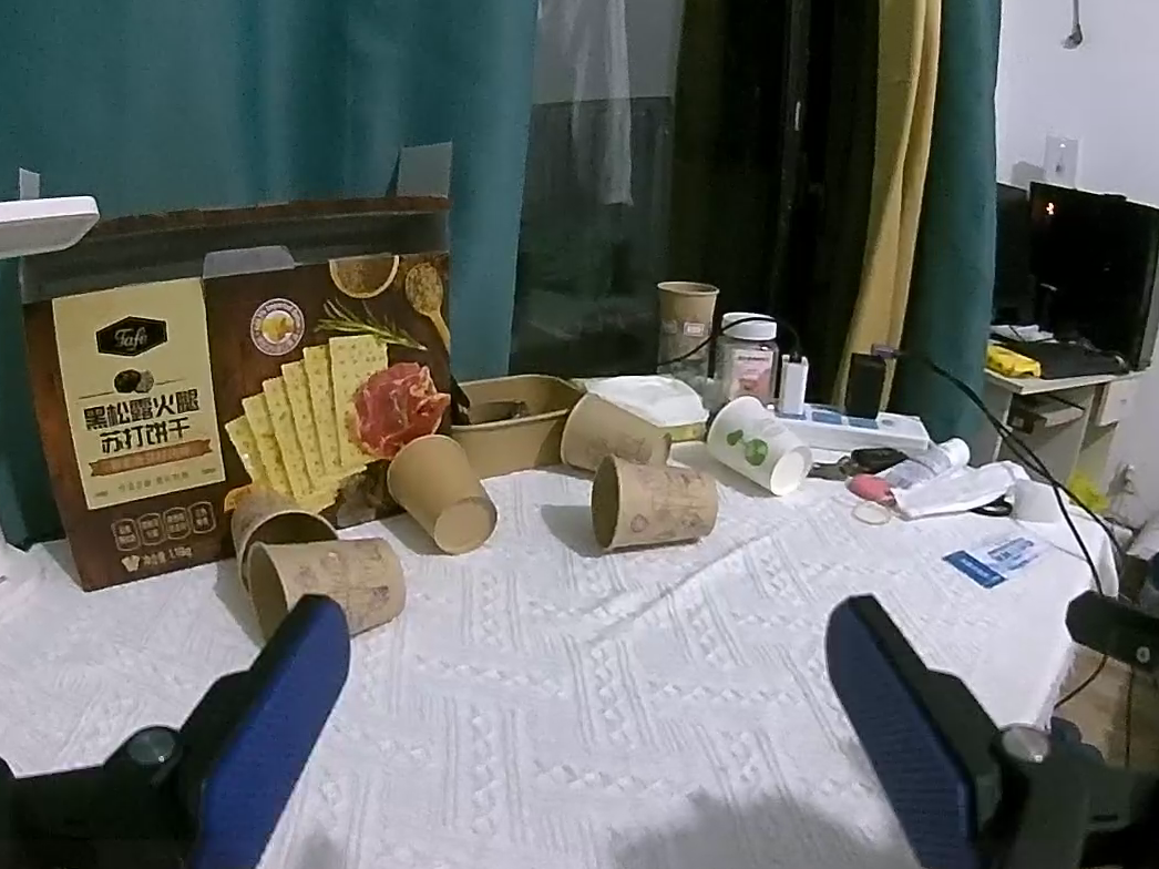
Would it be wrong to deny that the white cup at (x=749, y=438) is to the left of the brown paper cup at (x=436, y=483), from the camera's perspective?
No
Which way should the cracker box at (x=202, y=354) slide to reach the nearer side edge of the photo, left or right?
Left
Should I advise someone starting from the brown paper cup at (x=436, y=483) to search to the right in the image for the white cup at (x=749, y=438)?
Yes
